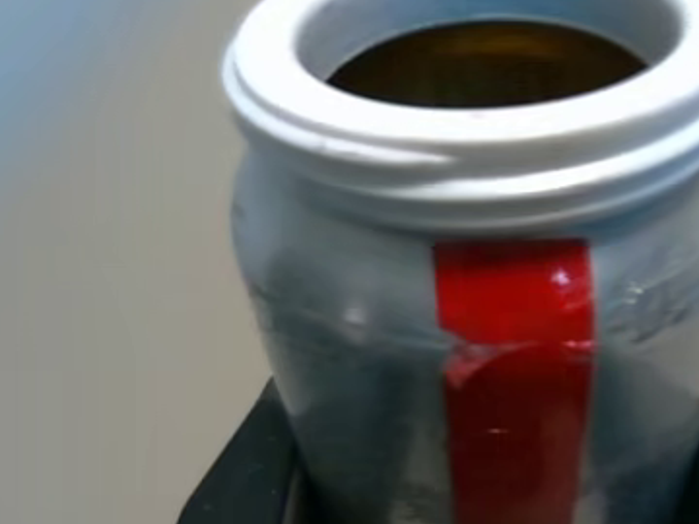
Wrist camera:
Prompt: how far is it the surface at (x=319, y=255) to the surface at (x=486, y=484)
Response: 1.1 in

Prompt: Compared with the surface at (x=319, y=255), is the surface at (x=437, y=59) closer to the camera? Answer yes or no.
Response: no

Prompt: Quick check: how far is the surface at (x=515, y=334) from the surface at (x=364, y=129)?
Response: 0.8 in

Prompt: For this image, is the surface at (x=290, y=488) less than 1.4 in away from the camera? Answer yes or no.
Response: no

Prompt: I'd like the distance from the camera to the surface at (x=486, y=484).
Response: 2.8 in

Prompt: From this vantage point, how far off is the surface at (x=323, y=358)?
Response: 2.8 in

